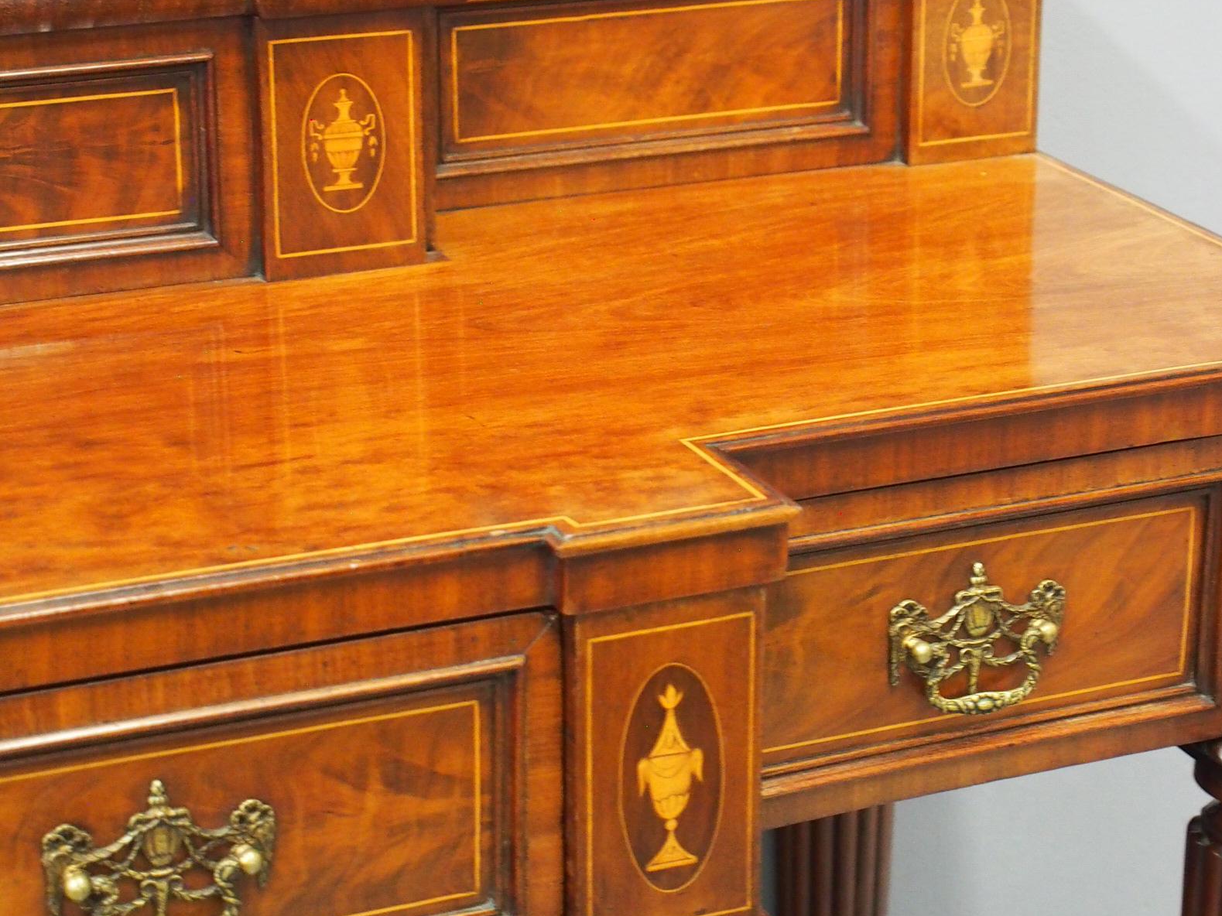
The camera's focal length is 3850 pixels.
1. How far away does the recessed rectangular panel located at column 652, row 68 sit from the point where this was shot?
2.06 m
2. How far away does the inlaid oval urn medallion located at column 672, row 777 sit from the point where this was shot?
1.71 m
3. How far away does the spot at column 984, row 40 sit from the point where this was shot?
2.12 m
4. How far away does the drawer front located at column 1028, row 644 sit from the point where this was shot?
1.84 m
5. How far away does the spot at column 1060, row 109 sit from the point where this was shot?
2.46 m
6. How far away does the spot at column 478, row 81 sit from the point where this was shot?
2.02 m
